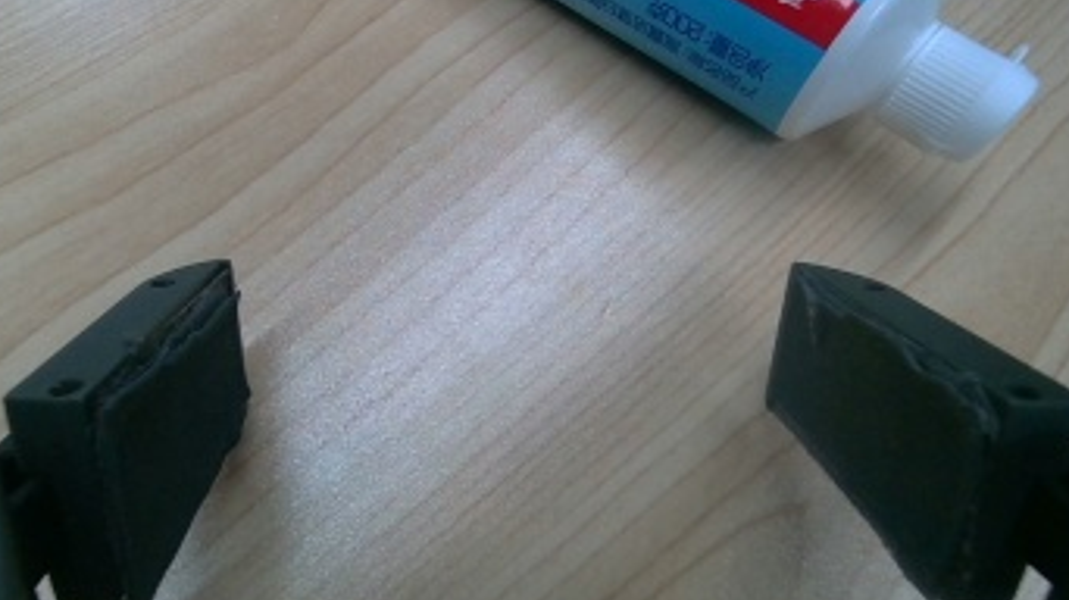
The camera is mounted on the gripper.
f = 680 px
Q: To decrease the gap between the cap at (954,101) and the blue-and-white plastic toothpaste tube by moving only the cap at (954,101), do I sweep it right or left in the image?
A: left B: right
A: A
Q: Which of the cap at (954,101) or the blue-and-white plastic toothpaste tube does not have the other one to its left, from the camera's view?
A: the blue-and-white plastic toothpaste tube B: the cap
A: A
